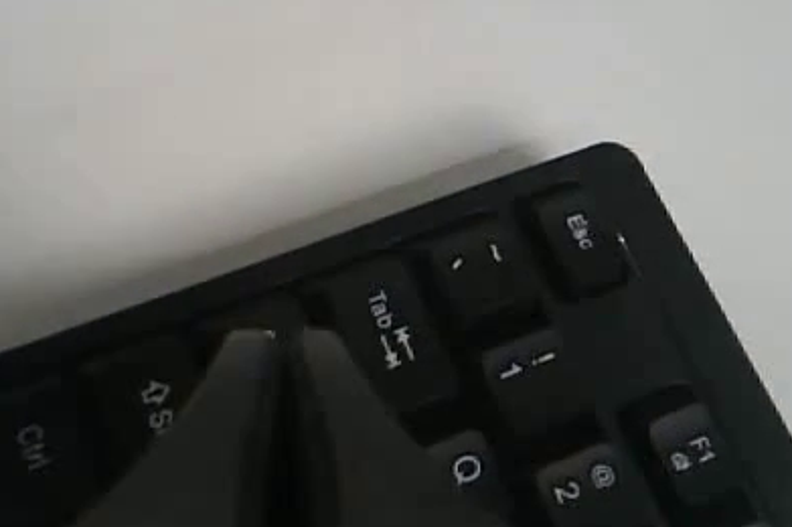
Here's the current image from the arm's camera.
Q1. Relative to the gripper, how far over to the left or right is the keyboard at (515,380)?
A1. Right by 3.8 cm.

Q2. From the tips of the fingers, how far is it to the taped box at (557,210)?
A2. Not in frame.

